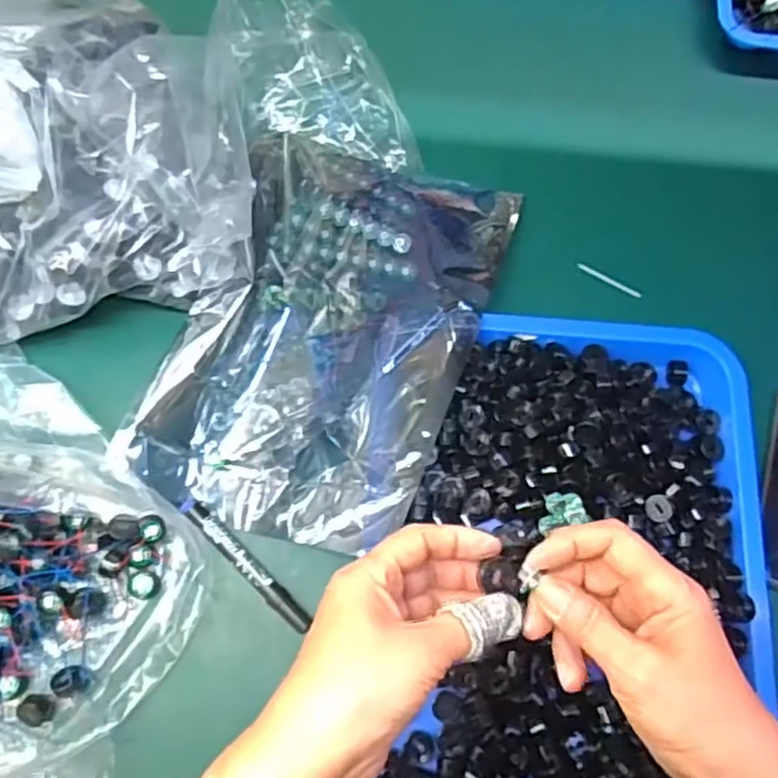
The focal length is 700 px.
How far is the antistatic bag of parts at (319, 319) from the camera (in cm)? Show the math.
Edge pixels: (377, 166), (238, 529)
True size across the view ≈ 30.6 cm
Apparent size = √((377 - 238)² + (529 - 166)²) = 389 px
Distance = focal length × true size / apparent size = 700 × 30.6 / 389 = 55.1 cm
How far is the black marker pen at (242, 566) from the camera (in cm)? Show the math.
Edge pixels: (187, 503), (308, 629)
True size across the view ≈ 13.1 cm
Apparent size = √((308 - 187)² + (629 - 503)²) = 175 px
Distance = focal length × true size / apparent size = 700 × 13.1 / 175 = 52.4 cm
